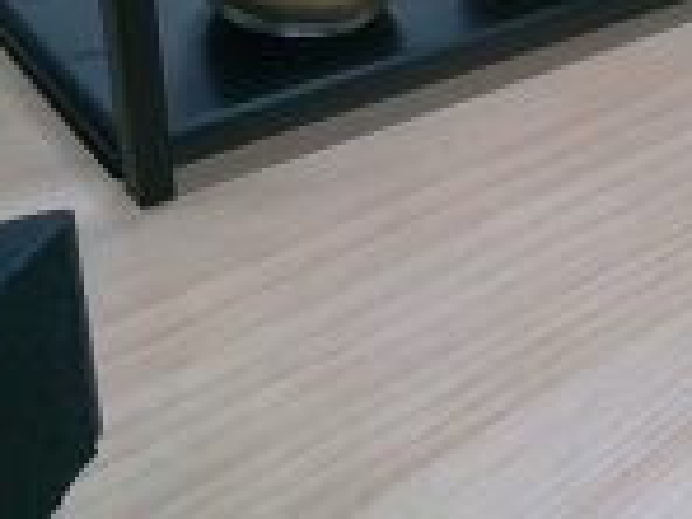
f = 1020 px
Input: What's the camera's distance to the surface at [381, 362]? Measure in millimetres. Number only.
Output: 254
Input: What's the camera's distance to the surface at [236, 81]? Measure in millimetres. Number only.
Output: 330
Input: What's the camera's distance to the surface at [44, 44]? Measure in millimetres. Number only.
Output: 346
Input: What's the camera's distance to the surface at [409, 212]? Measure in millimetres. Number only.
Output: 300
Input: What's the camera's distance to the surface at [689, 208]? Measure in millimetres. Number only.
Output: 303
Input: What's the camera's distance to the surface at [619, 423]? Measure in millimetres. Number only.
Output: 238
